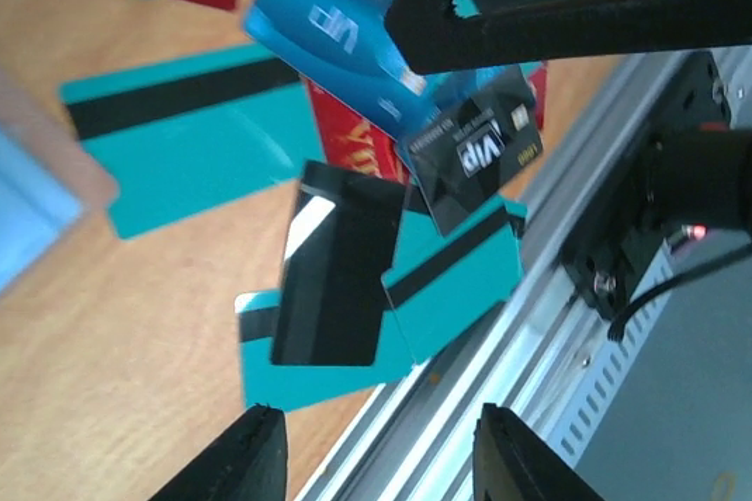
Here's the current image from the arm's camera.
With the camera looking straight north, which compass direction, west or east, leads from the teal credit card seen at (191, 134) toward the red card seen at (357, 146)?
east
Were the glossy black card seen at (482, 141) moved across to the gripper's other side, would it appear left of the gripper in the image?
yes
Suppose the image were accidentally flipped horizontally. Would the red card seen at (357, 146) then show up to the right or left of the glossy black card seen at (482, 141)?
right
